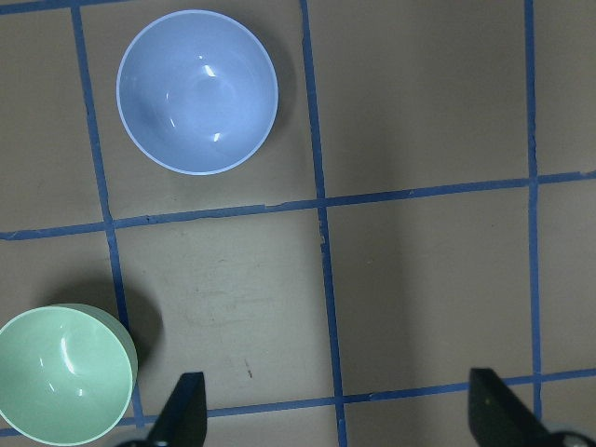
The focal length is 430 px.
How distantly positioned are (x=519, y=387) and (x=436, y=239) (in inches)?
8.31

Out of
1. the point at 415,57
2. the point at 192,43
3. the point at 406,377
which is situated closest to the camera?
the point at 192,43

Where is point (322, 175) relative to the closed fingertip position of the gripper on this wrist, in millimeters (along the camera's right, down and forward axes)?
(12, -113, 323)

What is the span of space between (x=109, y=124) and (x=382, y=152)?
0.988 ft

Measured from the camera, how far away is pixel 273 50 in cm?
46.4

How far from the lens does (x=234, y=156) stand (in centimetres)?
44.6

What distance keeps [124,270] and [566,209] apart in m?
0.51

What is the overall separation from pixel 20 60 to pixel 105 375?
0.36 m

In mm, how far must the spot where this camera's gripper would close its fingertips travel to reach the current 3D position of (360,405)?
397

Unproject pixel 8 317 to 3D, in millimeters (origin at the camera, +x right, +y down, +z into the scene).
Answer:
(-338, 106, 499)

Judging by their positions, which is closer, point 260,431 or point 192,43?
point 192,43

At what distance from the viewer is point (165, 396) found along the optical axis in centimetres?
51.4

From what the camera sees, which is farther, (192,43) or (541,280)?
(541,280)

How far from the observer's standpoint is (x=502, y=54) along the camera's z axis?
46.9cm

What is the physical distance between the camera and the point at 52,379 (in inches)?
19.39

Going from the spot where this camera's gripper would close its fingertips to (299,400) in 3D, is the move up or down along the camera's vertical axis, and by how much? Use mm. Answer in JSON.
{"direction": "down", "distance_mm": 153}

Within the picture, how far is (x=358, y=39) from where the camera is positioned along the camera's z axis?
465 mm

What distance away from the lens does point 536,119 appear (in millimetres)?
479

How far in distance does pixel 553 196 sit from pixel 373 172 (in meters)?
0.21

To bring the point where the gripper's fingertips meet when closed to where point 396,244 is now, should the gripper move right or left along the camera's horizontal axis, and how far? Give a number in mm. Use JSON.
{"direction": "right", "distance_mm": 97}

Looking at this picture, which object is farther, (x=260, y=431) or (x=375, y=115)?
(x=260, y=431)

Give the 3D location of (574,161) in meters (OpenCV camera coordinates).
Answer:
(0.308, -0.072, 0.485)

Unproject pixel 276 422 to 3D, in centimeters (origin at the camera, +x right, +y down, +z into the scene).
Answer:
(-2.9, 23.8, 52.1)

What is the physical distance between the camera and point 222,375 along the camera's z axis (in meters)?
0.51

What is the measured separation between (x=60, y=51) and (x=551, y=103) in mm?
538

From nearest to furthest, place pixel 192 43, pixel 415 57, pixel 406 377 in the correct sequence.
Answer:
pixel 192 43 < pixel 415 57 < pixel 406 377

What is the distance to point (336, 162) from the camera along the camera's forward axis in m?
0.48
